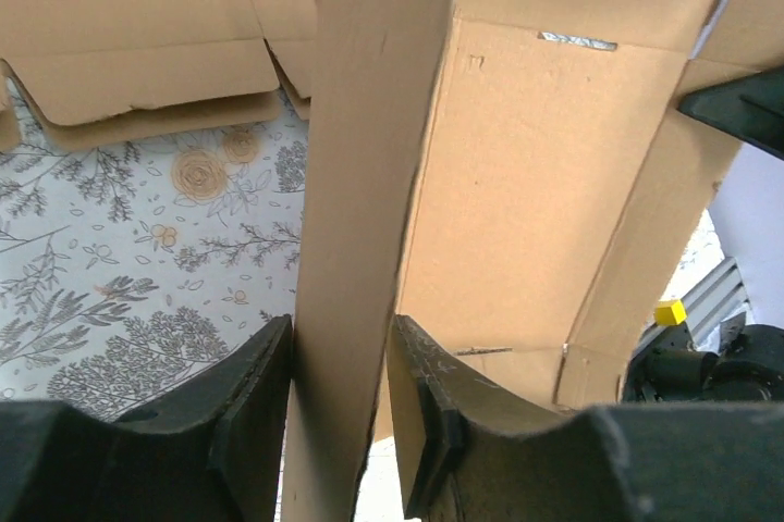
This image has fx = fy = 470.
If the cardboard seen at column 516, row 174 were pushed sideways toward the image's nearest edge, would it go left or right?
right
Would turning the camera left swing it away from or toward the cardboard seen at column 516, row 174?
away from
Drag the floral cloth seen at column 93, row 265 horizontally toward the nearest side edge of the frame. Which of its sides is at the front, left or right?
left
